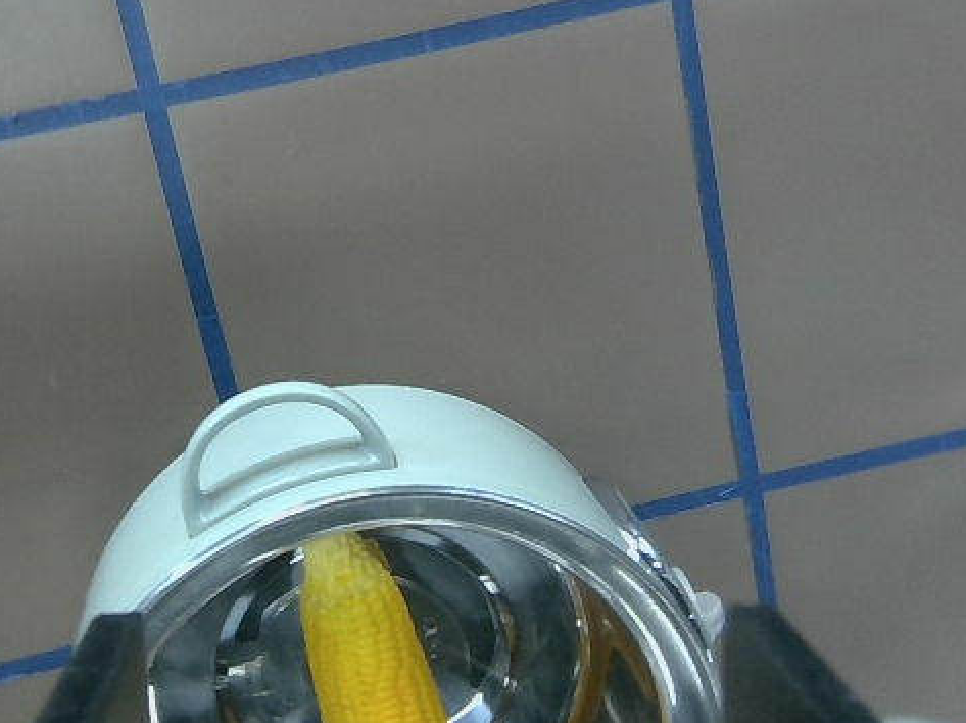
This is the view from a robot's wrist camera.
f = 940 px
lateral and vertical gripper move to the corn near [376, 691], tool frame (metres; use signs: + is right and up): [-0.003, -0.117]
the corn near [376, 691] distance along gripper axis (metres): 0.191
